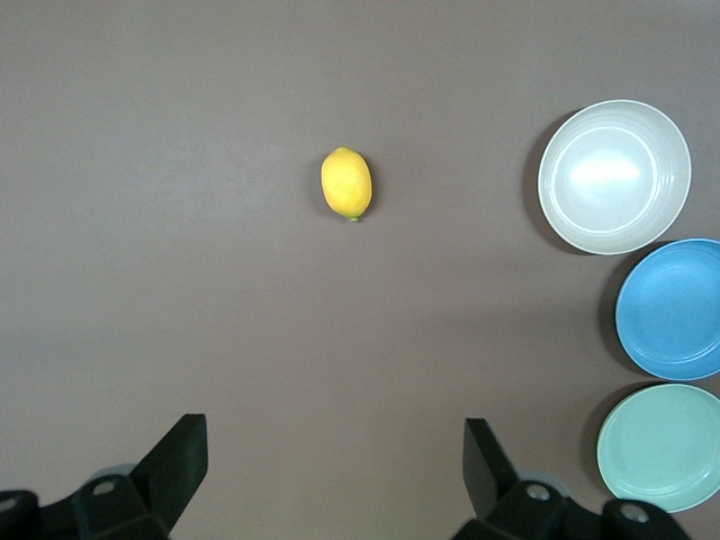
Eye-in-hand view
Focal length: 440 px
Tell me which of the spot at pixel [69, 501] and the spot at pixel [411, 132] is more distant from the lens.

the spot at pixel [411, 132]

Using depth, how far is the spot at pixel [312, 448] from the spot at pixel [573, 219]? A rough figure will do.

approx. 49 centimetres

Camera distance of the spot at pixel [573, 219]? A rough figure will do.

approx. 58 centimetres

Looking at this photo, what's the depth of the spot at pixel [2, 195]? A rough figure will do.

approx. 60 centimetres

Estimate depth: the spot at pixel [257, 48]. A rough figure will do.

approx. 57 centimetres

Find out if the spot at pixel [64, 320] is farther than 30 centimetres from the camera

yes

